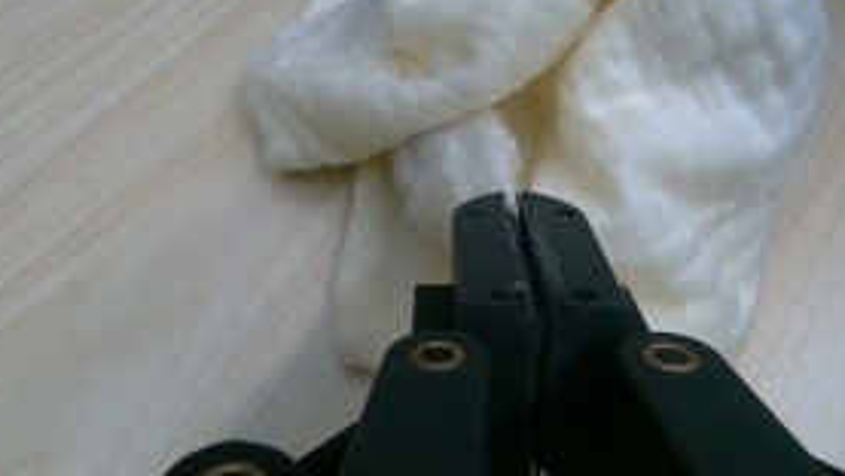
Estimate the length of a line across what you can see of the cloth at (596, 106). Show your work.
Real size ≈ 12.1 cm
Opposite edges: (245, 106), (812, 106)
Size in the image = 812 - 245 = 567 px
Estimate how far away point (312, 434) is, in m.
0.134
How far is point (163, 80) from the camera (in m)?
0.171
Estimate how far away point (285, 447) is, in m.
0.132
